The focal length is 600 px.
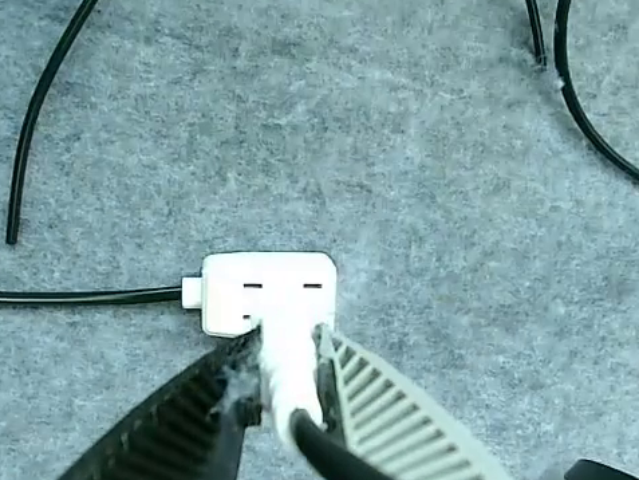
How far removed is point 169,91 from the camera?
0.217 m

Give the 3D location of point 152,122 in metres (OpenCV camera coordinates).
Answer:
(-0.060, -0.042, 0.218)

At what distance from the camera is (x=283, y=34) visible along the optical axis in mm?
222

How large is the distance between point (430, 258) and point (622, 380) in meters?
0.115

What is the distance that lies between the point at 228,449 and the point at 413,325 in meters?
0.163

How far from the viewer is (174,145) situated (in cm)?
22.1

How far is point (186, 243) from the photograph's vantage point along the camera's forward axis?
22.8cm

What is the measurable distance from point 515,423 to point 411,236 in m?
0.102

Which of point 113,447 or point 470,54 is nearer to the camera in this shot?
point 113,447

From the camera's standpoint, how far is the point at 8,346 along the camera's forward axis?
22.0cm

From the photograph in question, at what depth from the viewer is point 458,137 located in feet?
0.798

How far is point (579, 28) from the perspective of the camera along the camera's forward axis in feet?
0.811

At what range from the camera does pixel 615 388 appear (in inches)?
11.12

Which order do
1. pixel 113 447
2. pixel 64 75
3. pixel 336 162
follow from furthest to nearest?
pixel 336 162 → pixel 64 75 → pixel 113 447

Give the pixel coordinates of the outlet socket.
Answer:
(267, 288)

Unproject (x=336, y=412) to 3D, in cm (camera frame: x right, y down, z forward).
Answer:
(0.3, 3.0, 10.3)

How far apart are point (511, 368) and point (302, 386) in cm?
18.7

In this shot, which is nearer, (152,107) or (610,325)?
(152,107)
